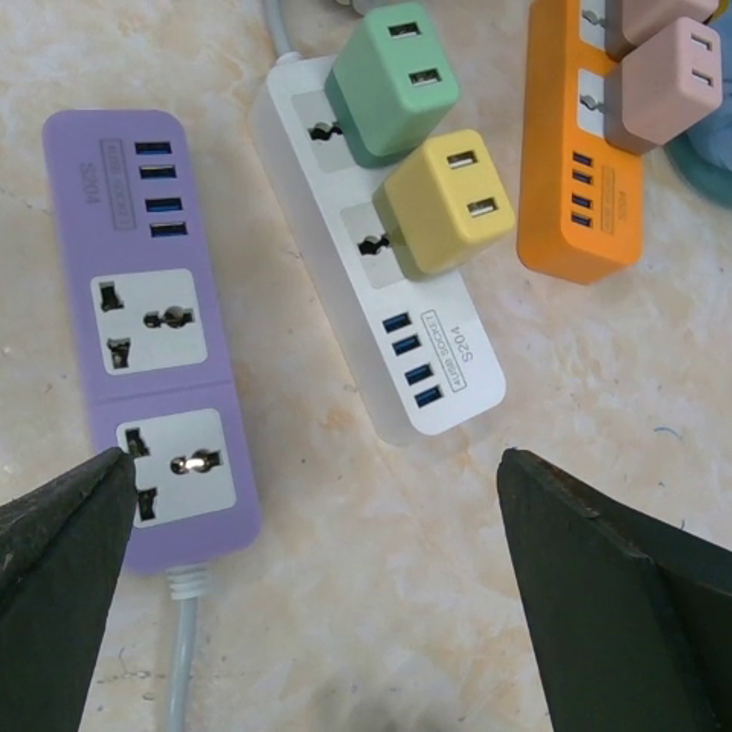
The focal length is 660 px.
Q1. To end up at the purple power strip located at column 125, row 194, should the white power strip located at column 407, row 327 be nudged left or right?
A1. left

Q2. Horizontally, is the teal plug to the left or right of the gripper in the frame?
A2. right

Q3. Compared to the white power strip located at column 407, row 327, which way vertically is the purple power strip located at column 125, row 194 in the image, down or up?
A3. up

